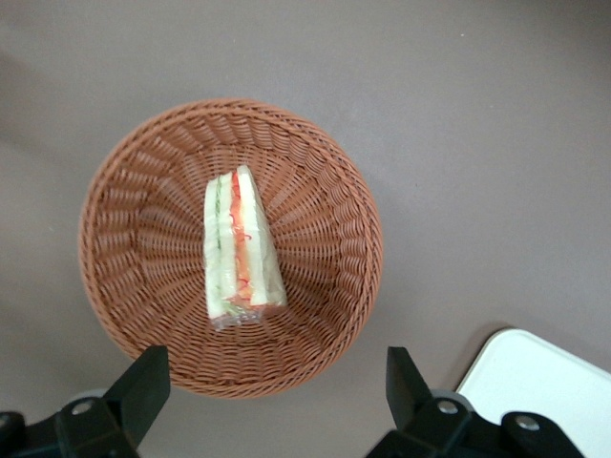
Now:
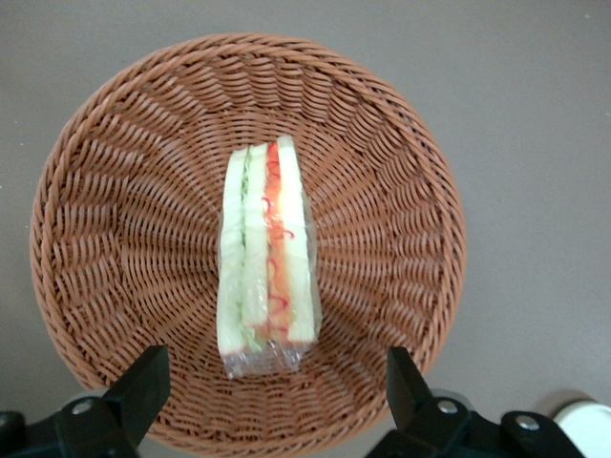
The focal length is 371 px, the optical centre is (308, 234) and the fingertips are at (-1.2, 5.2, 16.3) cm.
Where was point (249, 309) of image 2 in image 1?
[223, 288]
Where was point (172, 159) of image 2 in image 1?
[167, 192]
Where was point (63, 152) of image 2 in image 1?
[92, 201]
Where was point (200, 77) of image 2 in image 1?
[177, 134]
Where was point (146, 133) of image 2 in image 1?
[146, 176]
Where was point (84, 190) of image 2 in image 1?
[110, 224]
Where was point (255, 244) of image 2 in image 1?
[225, 247]
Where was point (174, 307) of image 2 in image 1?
[185, 298]
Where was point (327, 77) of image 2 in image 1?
[264, 122]
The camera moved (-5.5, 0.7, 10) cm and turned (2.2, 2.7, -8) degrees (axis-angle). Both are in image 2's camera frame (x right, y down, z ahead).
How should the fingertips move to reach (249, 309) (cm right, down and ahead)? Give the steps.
In image 1: (223, 288)
Lens distortion: small
Without the rotation = (223, 288) rotated by (-2.2, -2.7, 8) degrees = (196, 290)
Parallax in x = 196 - 249 = -53 px
Pixels from centre = 196 - 308 = -112 px
Depth = (focal length × move right - pixels from centre × move ahead) / parallax = (371 × (-5.5) - (-112) × 10) / (-53) = (-2040.5 - (-1120)) / (-53) = -920.5 / (-53) = 17.4 cm
Right of the camera = (x - centre x) × depth / focal length = (249 - 308) × 17.4 / 371 = -2.8 cm
Down from the camera = (y - centre y) × depth / focal length = (309 - 234) × 17.4 / 371 = 3.5 cm
From the fingertips = (right, down, depth) - fingertips = (-2.8, 3.5, 17.4) - (-1.2, 5.2, 16.3) = (-1.6, -1.7, 1.1) cm
Would closing now pinch that exact spot? maybe
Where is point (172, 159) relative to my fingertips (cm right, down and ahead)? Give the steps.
In image 1: (167, 192)
Lens distortion: small
Without the rotation = (167, 192) rotated by (-2.2, -2.7, 8) degrees = (154, 185)
Parallax in y = 185 - 159 = 26 px
Pixels from centre = 185 - 234 = -49 px
Depth = (focal length × move down - pixels from centre × move ahead) / parallax = (371 × 0.7 - (-49) × 10) / 26 = (259.7 - (-490)) / 26 = 749.7 / 26 = 28.8 cm
Right of the camera = (x - centre x) × depth / focal length = (172 - 308) × 28.8 / 371 = -10.6 cm
Down from the camera = (y - centre y) × depth / focal length = (159 - 234) × 28.8 / 371 = -5.8 cm
From the fingertips = (right, down, depth) - fingertips = (-10.6, -5.8, 28.8) - (-1.2, 5.2, 16.3) = (-9.4, -11.0, 12.5) cm
Would closing now pinch that exact spot? no
